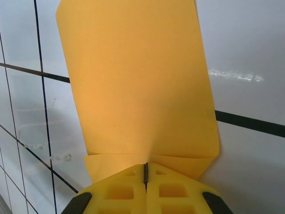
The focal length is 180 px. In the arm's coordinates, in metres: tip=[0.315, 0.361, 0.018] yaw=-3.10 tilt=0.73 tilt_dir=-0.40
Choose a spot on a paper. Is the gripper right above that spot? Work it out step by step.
Paper: pixel (138, 89)
Going straight down, the gripper lands at: (151, 170)
Error right in the image ≈ -0.006 m
Error up in the image ≈ 0.044 m
Image right, in the arm's axes = (cos(yaw), sin(yaw)) = (cos(-3.10), sin(-3.10)) = (-0.999, -0.042)
Image up, in the arm's axes = (-sin(yaw), cos(yaw)) = (0.042, -0.999)
Move = error right × image right + error up × image up = -0.006 × (-0.999, -0.042) + 0.044 × (0.042, -0.999) = (0.008, -0.044) m
New position = tip + move = (0.315, 0.361) + (0.008, -0.044) = (0.323, 0.317) m
Length of the move = √(0.008² + (-0.044)²) = 0.045 m
Lined up (within 0.02 m)? 0.045 ≥ 0.02, so no
